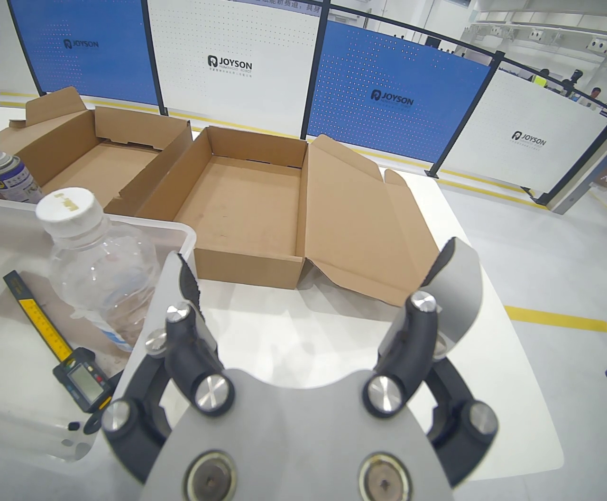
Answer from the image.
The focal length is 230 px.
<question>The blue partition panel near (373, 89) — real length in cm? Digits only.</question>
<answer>140.4</answer>
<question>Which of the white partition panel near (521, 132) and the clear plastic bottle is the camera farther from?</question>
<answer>white partition panel</answer>
